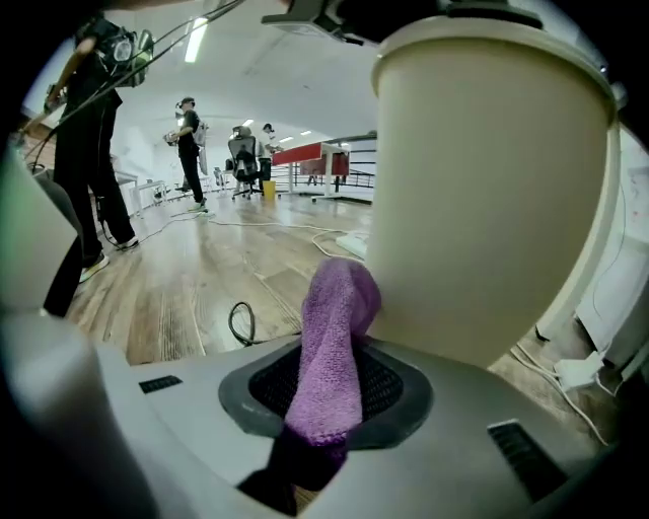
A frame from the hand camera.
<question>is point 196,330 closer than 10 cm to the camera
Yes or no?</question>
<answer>no</answer>
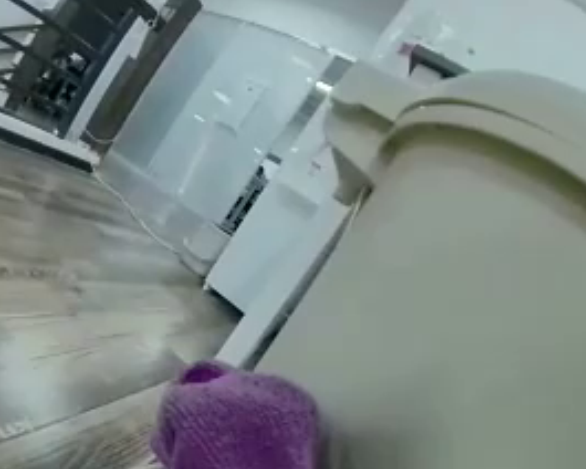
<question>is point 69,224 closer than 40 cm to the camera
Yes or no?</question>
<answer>no</answer>
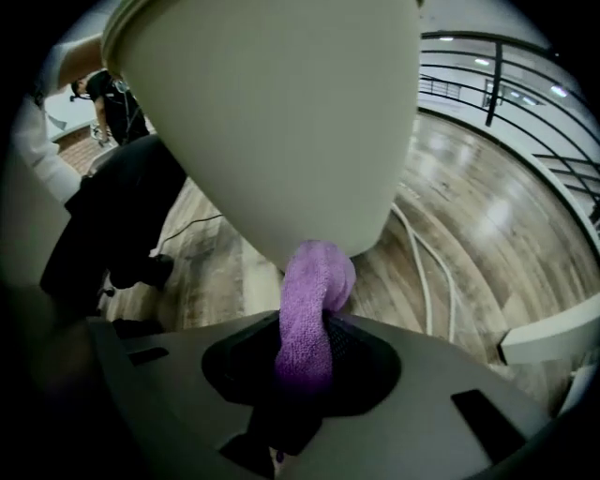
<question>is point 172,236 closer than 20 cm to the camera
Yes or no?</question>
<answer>no</answer>
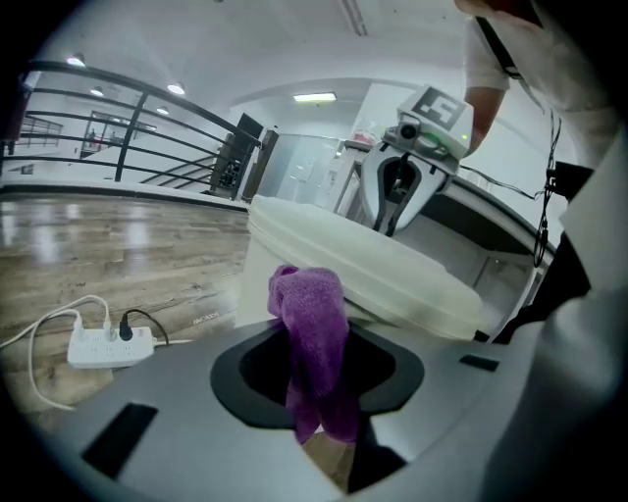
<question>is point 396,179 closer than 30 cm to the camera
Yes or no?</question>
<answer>yes</answer>
